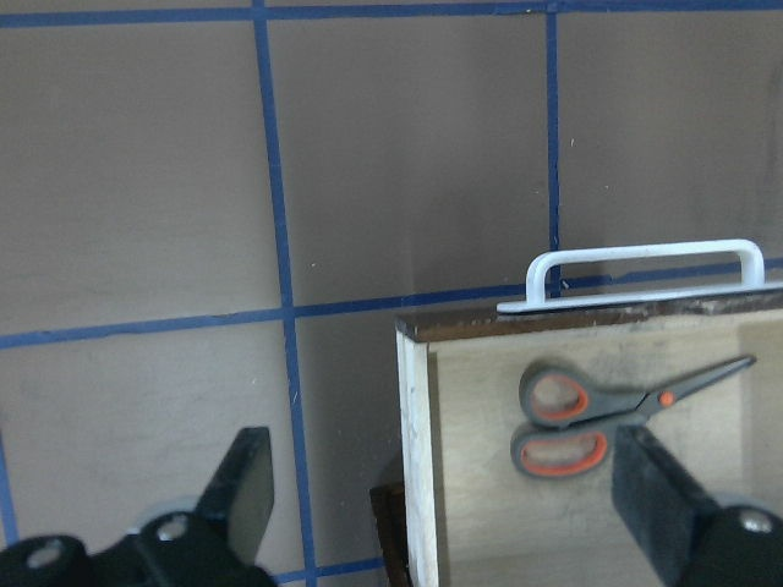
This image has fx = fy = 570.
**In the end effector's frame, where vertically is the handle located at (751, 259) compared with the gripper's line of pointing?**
1.3 cm up

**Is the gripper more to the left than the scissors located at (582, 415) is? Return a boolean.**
true

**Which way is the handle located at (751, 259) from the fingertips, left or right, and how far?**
21.8 cm to the right

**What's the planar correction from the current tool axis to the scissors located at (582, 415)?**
10.9 cm to the right / 9.4 cm down

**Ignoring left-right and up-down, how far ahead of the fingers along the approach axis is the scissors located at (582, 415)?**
22.5 cm

